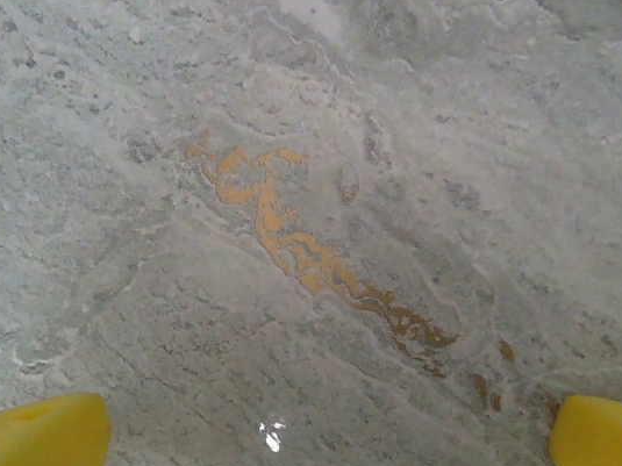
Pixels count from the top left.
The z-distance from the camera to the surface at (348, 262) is 0.097 meters.
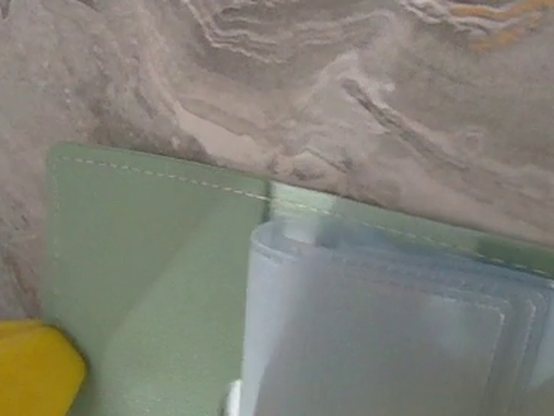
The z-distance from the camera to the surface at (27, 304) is 0.182 meters.
